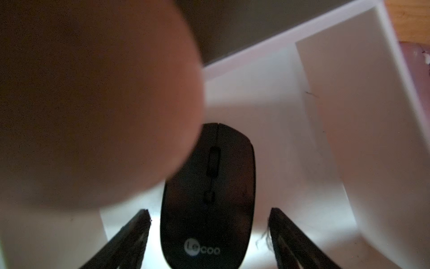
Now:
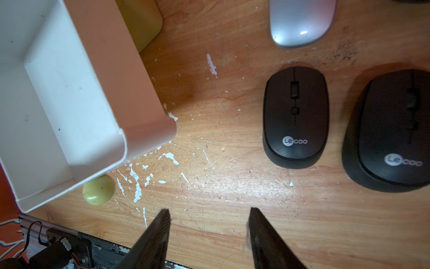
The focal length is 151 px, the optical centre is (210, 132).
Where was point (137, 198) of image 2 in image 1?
out of view
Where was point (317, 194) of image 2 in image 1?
out of view
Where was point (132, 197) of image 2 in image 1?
out of view
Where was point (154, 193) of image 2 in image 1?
out of view
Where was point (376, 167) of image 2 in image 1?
out of view
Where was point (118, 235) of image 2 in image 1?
out of view
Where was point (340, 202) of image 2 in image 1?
out of view
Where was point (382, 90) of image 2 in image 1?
out of view
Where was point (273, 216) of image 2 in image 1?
out of view
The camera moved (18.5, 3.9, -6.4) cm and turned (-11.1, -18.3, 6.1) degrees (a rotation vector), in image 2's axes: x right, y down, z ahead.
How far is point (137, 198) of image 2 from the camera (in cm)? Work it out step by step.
In image 1: out of view, so can't triangulate
Estimated depth ~ 28.3 cm
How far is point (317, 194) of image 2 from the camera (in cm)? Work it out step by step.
In image 1: out of view, so can't triangulate
Estimated depth ~ 16.9 cm
